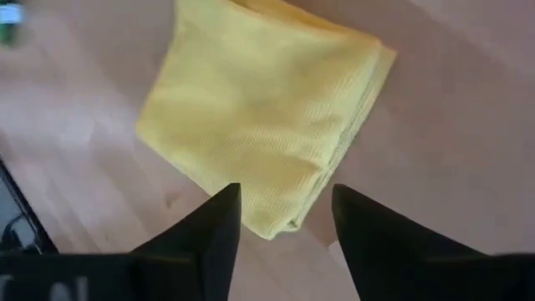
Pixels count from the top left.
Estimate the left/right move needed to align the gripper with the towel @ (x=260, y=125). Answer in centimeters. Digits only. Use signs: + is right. -1.4
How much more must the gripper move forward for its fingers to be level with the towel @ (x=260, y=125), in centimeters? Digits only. 8.1
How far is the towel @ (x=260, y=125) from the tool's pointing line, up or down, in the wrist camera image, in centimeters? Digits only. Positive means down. -0.7
